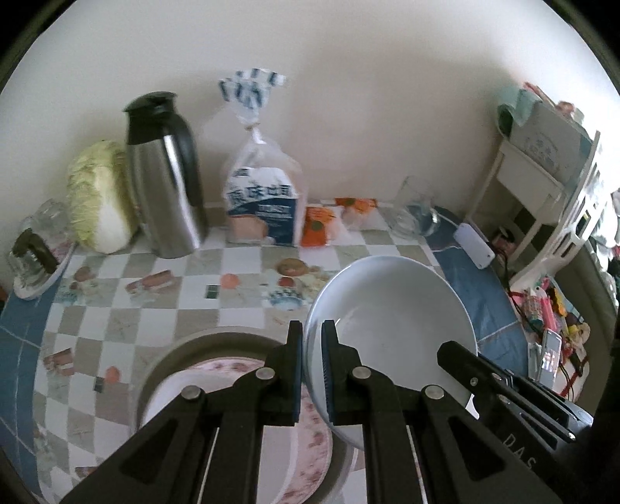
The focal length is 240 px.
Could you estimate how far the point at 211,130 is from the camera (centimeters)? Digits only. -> 36.8
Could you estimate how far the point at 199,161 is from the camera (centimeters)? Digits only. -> 41.0
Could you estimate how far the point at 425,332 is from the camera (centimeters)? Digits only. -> 15.0
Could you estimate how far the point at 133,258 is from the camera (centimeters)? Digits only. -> 36.3
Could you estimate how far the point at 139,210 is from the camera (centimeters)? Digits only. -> 30.2
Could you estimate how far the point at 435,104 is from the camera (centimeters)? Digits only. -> 37.4
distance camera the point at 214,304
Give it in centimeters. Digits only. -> 33.2
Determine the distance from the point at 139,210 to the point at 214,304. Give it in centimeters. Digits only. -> 19.8
